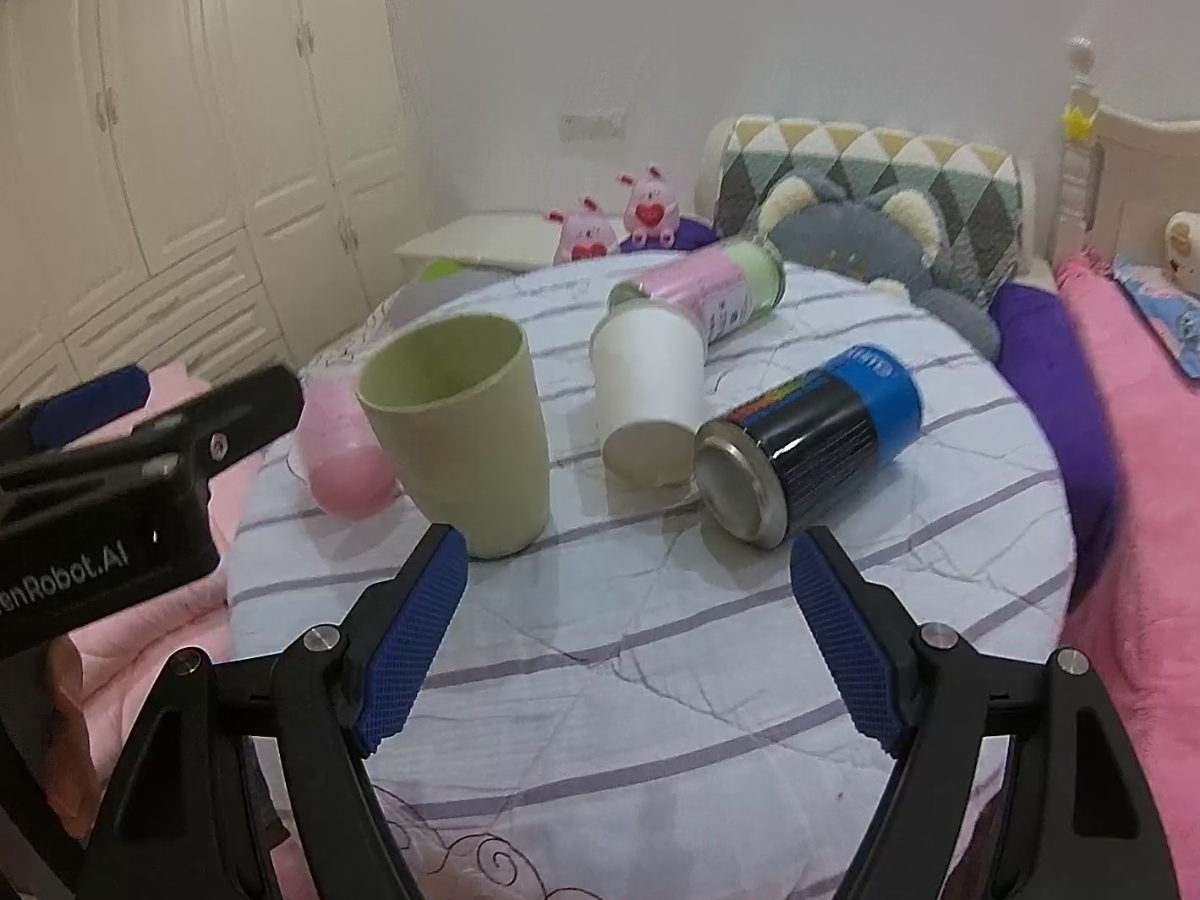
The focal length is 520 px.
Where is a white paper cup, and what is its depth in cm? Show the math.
Location: (647, 351)
Opposite edges: (648, 299), (648, 486)
Apparent size = 486 - 299 = 187 px
True size ~ 10.4 cm
Distance = focal length * true size / apparent size = 520 * 10.4 / 187 = 28.9 cm
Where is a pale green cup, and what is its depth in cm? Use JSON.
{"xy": [435, 416], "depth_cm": 18.1}
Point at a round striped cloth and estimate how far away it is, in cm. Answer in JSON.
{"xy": [628, 733], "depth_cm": 16.1}
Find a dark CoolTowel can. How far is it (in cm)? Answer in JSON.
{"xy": [784, 454], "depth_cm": 20.0}
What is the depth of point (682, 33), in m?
1.050
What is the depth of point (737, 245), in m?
0.381
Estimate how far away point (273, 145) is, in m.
1.333
